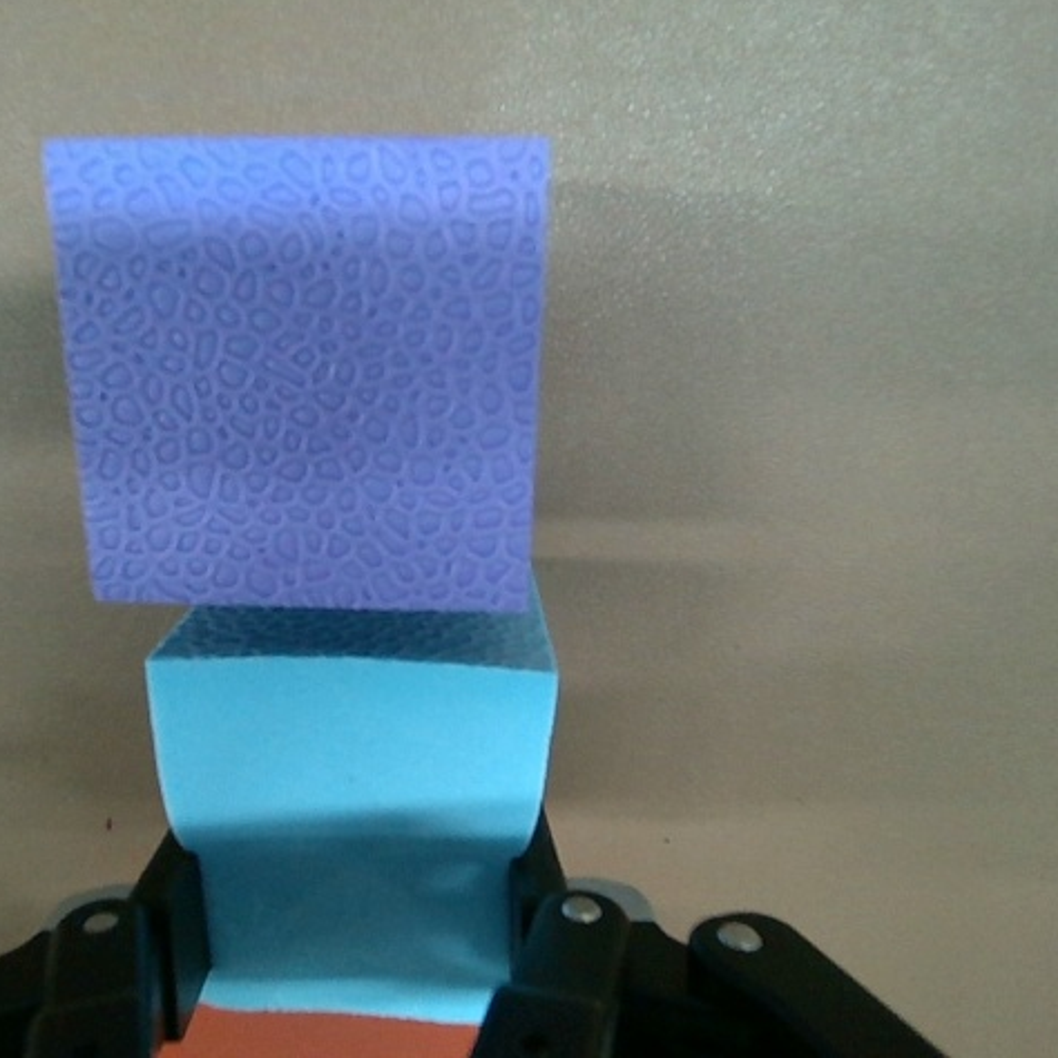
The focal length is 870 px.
Hey, how wide's the purple block? Use a full sentence. -> The real width of the purple block is roughly 56 mm.
How far does the camera sit from the purple block? Use a full sentence. -> The camera sees the purple block at a depth of 100 mm.
